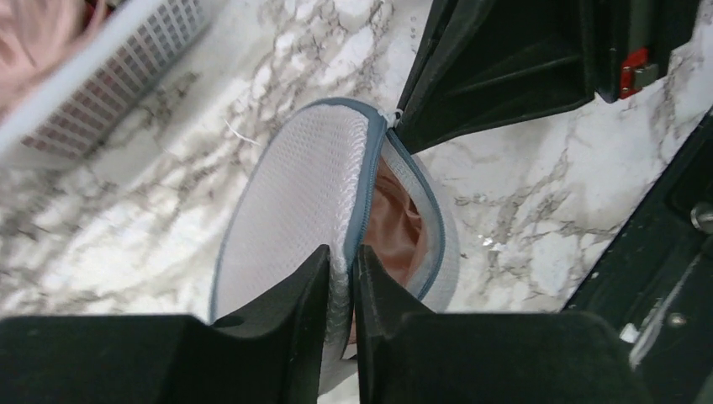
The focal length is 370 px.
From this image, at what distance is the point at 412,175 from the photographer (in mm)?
167

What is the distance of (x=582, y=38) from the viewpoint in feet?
0.38

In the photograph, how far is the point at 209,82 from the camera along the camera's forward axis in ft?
1.08

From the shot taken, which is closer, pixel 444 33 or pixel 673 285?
pixel 444 33

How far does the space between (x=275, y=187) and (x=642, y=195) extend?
0.33 metres

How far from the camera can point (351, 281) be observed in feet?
0.42

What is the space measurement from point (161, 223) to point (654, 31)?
12.84 inches

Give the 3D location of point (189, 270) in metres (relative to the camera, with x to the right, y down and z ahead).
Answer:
(-0.139, 0.052, 0.296)

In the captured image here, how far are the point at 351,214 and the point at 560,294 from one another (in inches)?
10.10

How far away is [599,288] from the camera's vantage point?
313mm

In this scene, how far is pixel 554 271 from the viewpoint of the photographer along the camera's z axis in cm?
31.4

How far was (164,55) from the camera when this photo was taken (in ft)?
0.99

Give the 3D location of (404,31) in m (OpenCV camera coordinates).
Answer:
(0.043, -0.169, 0.350)

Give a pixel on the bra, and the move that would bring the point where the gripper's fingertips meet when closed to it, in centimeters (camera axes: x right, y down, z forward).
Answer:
(396, 226), offset (2.5, -0.9, 2.9)

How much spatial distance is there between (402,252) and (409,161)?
45mm

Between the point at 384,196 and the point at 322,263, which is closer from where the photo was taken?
the point at 322,263

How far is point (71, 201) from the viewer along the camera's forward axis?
300 millimetres

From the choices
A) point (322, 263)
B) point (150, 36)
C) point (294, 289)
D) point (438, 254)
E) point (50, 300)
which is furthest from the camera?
point (50, 300)
